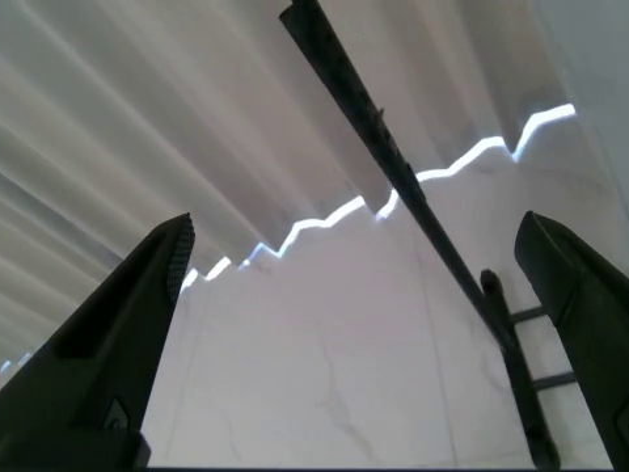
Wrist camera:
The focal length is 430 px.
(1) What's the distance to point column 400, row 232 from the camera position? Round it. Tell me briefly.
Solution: 120 cm from the camera.
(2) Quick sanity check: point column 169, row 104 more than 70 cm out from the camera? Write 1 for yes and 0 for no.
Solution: 1
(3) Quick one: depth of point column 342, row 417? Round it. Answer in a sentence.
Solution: It's about 94 cm away.
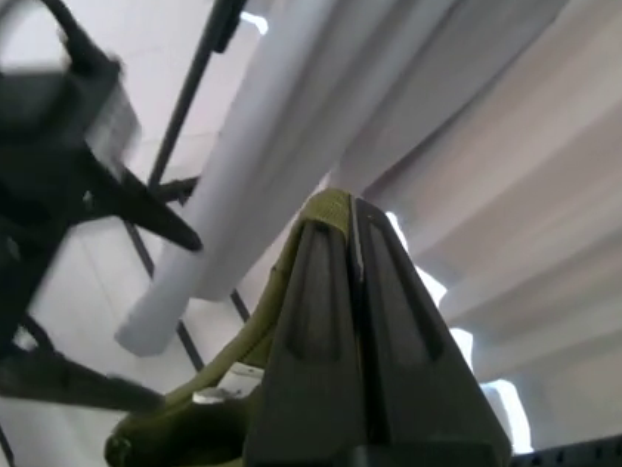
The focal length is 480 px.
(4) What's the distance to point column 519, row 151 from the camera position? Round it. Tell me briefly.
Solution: 107 cm from the camera.
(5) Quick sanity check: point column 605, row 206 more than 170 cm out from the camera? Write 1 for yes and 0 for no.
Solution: 0
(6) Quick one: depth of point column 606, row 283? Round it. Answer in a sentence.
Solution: It's about 99 cm away.
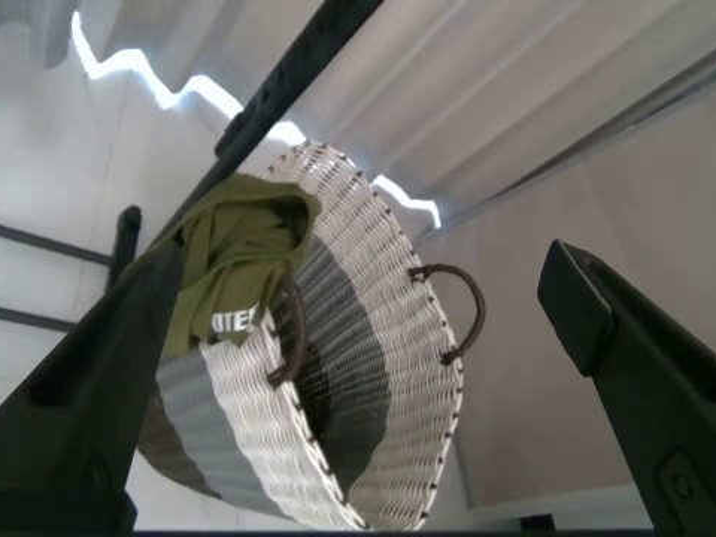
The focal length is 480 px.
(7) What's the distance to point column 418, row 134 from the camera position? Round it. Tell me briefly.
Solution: 138 cm from the camera.
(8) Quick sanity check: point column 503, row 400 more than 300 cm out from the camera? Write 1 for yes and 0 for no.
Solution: 0
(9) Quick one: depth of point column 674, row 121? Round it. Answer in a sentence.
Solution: It's about 117 cm away.
